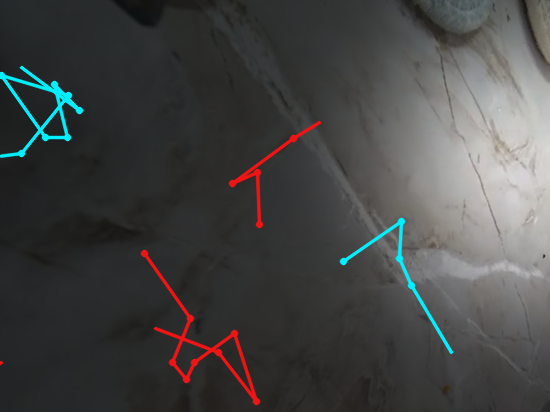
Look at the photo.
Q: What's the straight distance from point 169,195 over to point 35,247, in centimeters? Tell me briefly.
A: 3.1cm or so.
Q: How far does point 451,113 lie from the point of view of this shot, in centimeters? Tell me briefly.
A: 22.2cm, roughly.
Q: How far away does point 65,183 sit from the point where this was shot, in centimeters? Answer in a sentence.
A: Point 65,183 sits about 12.4cm away.
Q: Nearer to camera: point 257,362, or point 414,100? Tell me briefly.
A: Going with point 257,362.
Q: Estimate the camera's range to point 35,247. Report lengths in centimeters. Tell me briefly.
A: Maybe 11.9cm.
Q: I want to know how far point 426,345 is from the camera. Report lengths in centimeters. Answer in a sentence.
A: I'd estimate 19.7cm.
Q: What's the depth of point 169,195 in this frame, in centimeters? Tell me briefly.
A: Approximately 13.7cm.
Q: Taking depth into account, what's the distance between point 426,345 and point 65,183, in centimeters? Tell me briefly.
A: approx 14.1cm
